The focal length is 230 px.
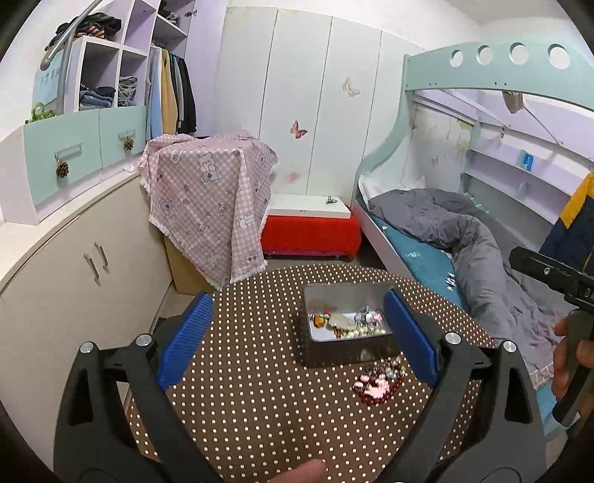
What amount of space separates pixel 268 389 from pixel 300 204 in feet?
4.653

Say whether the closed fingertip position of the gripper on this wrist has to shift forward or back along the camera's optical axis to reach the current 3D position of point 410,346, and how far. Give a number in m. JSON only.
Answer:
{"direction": "back", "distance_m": 0.054}

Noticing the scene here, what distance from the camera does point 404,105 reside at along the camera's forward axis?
57.04 inches

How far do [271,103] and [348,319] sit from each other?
4.996 feet

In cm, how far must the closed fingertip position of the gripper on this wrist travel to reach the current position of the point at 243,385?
18.8

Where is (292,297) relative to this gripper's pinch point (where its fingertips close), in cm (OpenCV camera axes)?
(-0.9, 7.7, 24.1)

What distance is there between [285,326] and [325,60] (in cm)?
166.9

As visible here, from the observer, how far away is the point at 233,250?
97.0 cm

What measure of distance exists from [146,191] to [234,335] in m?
0.857

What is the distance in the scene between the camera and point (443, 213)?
120.9cm

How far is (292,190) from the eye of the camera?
5.733 ft

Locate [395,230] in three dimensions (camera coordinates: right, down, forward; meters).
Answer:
(0.575, 0.003, 1.279)

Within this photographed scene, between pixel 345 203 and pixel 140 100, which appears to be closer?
pixel 140 100

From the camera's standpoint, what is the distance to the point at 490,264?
2.247 ft

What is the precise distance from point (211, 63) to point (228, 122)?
46.7 cm

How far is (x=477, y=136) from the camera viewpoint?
1.534 metres

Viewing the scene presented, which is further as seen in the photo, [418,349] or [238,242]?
[238,242]

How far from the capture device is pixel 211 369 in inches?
9.20

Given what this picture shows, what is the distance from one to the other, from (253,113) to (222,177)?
2.604 feet

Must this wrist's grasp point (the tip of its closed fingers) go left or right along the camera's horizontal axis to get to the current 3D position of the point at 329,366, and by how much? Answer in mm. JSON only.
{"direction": "right", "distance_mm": 42}

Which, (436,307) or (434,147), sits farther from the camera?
(434,147)

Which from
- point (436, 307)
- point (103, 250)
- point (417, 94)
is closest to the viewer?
point (436, 307)

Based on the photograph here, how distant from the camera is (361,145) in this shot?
162.3cm

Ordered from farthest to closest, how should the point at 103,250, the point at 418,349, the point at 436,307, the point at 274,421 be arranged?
the point at 103,250
the point at 436,307
the point at 274,421
the point at 418,349

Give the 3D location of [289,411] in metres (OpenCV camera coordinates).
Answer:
(-0.010, 0.204, 0.199)

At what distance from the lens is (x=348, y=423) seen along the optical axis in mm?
186

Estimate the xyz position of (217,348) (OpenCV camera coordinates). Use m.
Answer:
(-0.107, 0.158, 0.263)
